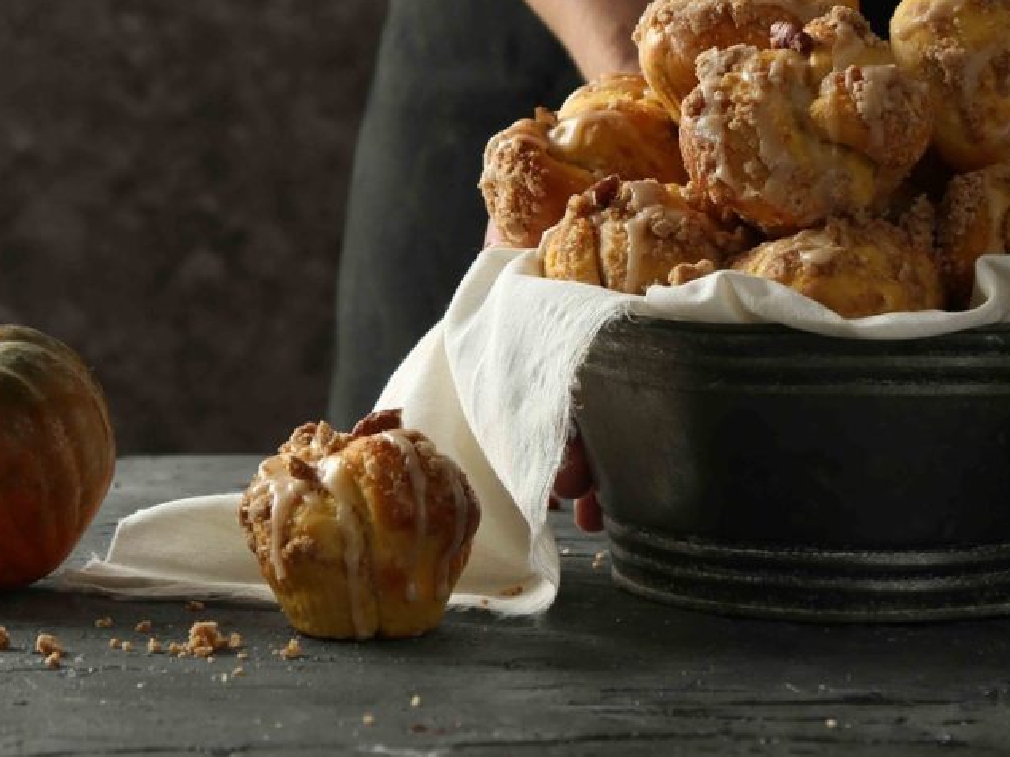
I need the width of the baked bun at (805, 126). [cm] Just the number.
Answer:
8.0
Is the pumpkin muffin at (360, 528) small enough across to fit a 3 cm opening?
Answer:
No.
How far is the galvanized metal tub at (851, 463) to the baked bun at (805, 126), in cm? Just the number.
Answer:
11.1
